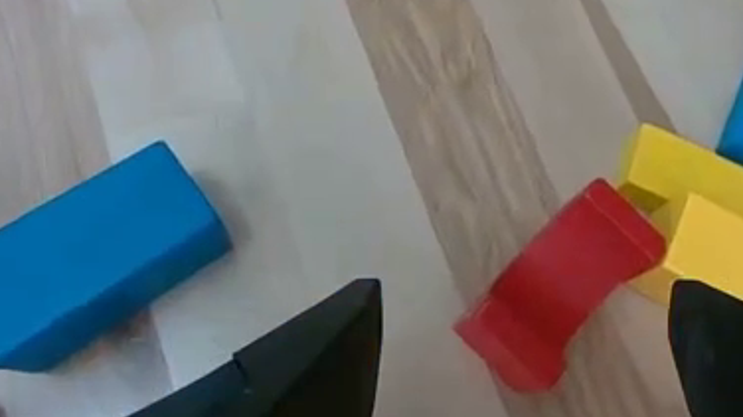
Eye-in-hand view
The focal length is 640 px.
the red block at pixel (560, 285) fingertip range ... 9.6cm
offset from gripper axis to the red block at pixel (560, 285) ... right by 1.9cm, down by 4.1cm
